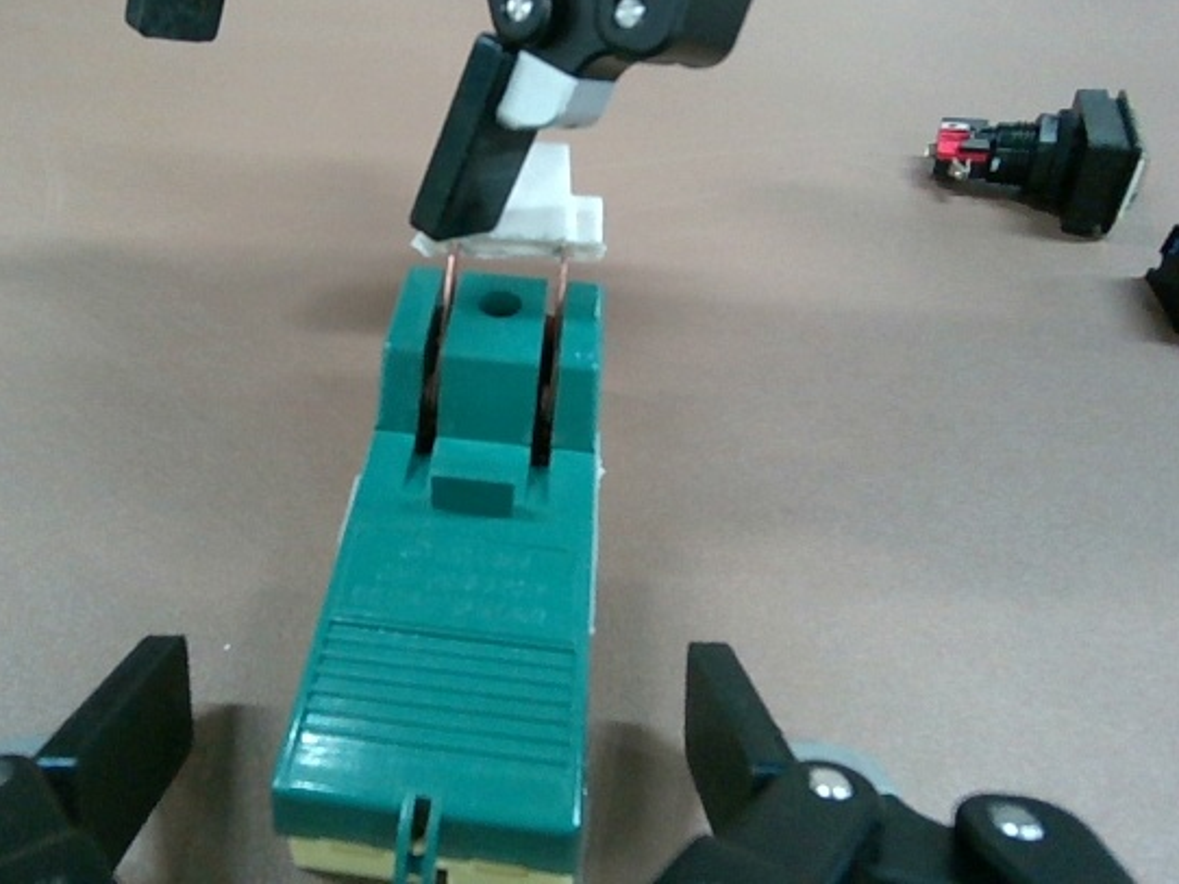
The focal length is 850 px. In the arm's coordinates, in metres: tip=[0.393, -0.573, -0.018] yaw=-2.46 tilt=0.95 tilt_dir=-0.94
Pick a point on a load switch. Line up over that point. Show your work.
Load switch: pixel (475, 582)
Going straight down, the gripper lands at: (438, 689)
Offset right in the image ≈ 0.006 m
Offset up in the image ≈ -0.004 m
Image right, in the arm's axes = (cos(yaw), sin(yaw)) = (cos(-2.46), sin(-2.46)) = (-0.777, -0.630)
Image up, in the arm's axes = (-sin(yaw), cos(yaw)) = (0.630, -0.777)
Move = offset right × image right + offset up × image up = 0.006 × (-0.777, -0.630) + (-0.004) × (0.630, -0.777) = (-0.007, -0.001) m
New position = tip + move = (0.393, -0.573) + (-0.007, -0.001) = (0.386, -0.574) m
Length of the move = √((-0.007)² + (-0.001)²) = 0.007 m
Lined up before the move (within 0.02 m)? 0.007 < 0.02, so yes
